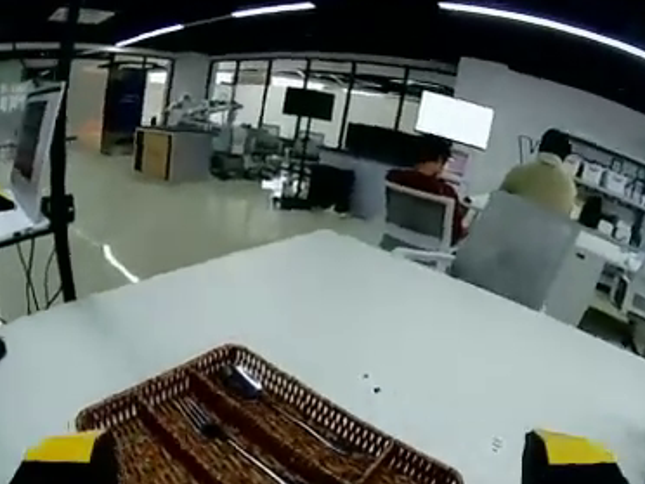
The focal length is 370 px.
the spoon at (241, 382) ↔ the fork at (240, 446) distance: 0.10 meters
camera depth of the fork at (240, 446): 0.36 meters
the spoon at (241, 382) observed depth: 0.45 meters
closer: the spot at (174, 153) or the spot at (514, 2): The spot at (514, 2)
